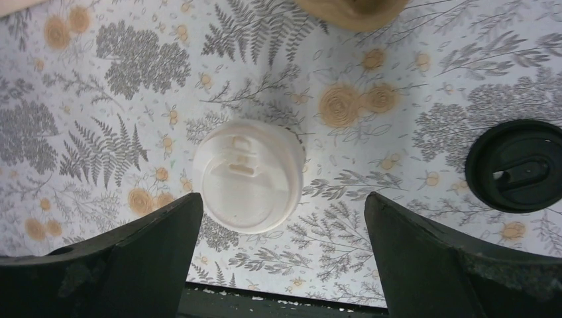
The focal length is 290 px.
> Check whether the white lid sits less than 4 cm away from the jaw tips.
Nope
